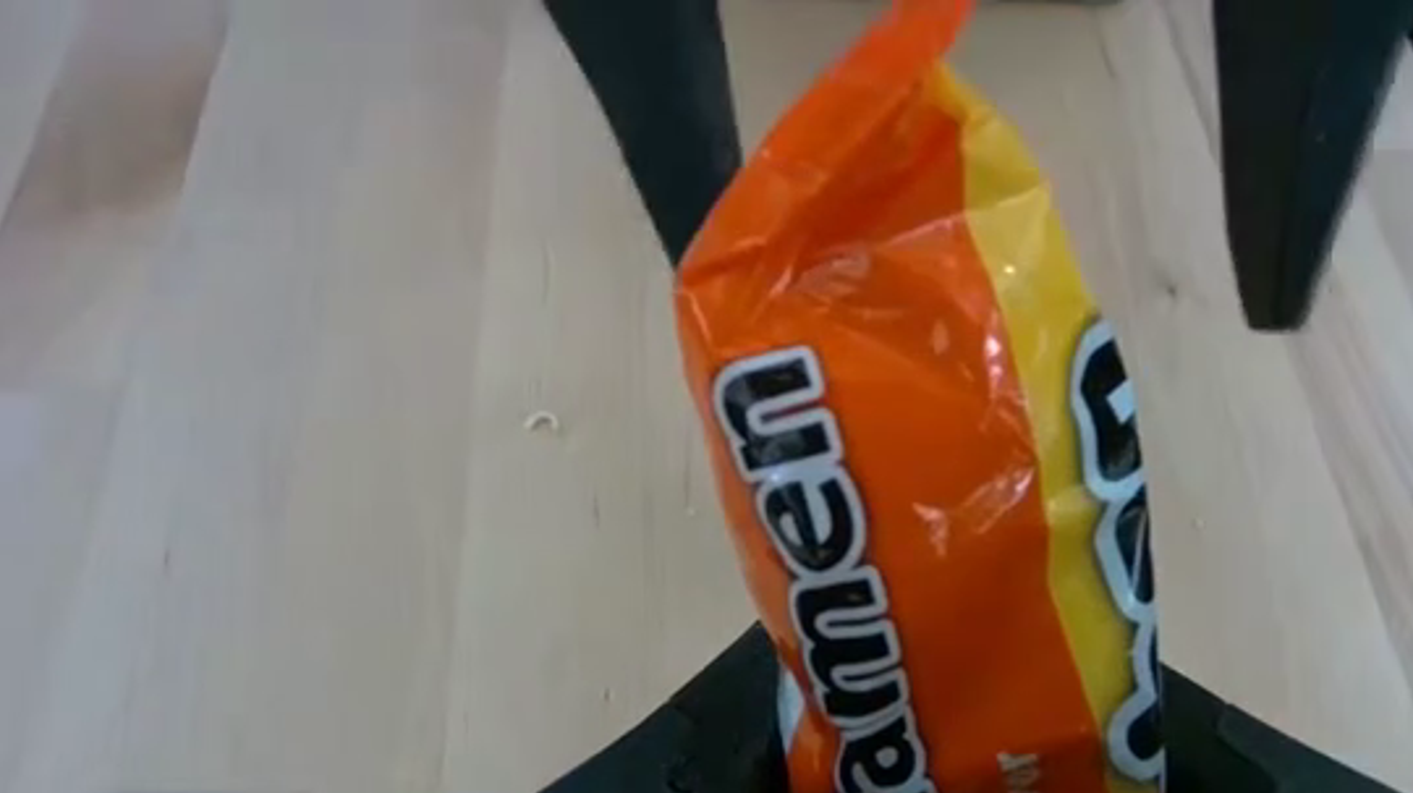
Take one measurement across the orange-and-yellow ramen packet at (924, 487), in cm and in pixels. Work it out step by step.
Real span ≈ 3.1 cm
Edge pixels: (729, 523), (1139, 448)
Apparent span = √((1139 − 729)² + (523 − 448)²) = 417 px
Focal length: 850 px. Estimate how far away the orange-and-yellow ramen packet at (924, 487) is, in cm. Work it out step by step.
Distance = focal length × real span / apparent span = 850 × 3.1 / 417 = 6.3 cm
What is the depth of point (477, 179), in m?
0.266
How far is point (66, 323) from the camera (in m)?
0.238
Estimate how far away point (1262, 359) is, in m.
0.253
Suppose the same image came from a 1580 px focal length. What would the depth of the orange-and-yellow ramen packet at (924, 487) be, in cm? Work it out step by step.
Distance = focal length × real span / apparent span = 1580 × 3.1 / 417 = 11.7 cm
